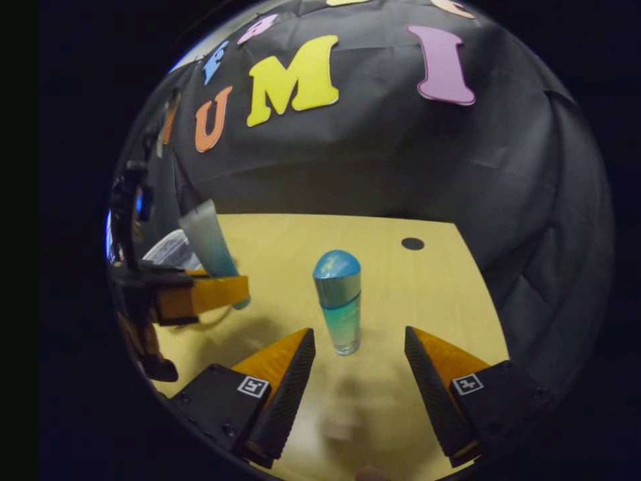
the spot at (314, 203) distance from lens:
74.6cm.
